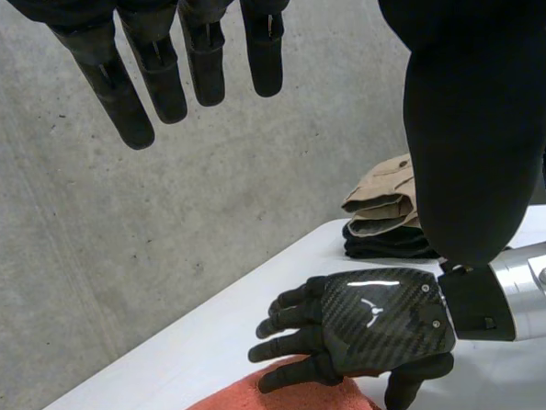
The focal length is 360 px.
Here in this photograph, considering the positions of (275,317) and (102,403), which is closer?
(275,317)

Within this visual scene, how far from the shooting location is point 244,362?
0.490 metres

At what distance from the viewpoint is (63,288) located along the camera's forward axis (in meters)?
0.587

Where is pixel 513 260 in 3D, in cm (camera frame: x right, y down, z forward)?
(18.0, 4.2, 26.9)

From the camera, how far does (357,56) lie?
121.7cm

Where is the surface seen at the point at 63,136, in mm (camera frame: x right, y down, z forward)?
(-353, -116, 603)

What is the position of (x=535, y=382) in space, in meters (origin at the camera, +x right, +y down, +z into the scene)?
(0.235, 0.160, 0.323)

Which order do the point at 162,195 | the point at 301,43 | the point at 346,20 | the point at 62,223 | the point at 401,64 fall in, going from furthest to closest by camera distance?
the point at 401,64, the point at 346,20, the point at 301,43, the point at 162,195, the point at 62,223

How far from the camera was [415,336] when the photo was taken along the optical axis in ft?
0.844

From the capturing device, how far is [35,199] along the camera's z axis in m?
0.569

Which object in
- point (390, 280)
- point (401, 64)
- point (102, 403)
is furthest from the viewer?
point (401, 64)

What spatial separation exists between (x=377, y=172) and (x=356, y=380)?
438 mm

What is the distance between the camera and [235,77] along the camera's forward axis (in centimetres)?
86.1

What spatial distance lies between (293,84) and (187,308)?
2.127 ft

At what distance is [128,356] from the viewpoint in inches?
24.75

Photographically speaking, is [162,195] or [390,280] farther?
[162,195]

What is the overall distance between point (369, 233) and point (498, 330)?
0.381 m

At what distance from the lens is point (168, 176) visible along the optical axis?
72.7 cm

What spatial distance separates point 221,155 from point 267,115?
0.184m

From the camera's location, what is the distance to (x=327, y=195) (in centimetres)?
105.9

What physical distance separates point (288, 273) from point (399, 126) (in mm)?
883

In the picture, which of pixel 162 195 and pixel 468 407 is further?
pixel 162 195

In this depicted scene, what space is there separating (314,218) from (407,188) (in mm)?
472
